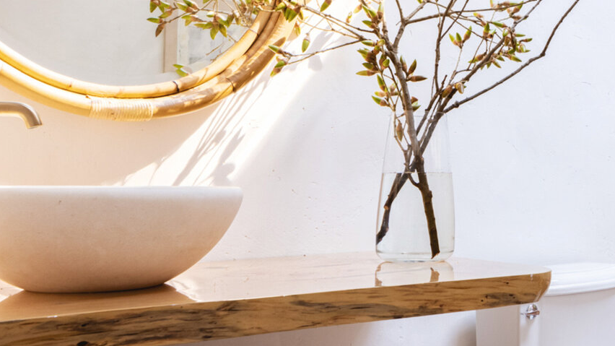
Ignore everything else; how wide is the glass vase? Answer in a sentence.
It measures about 0.13 m.

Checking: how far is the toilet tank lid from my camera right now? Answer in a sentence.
The toilet tank lid sits about 2.37 m away.

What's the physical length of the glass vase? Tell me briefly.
About 0.25 m, I think.

